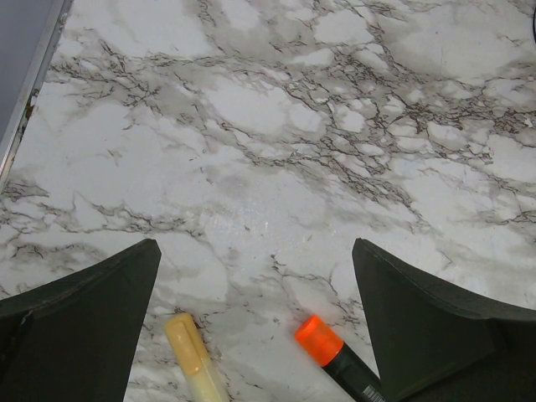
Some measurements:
Do we move right or left to line up with the yellowish marker?
Answer: Pretty sure it's left.
Fingertips: closer than 0.1 metres to the orange cap?
Answer: No
Checking: how far is the yellowish marker from my camera right now?
Answer: The depth is 0.258 metres.
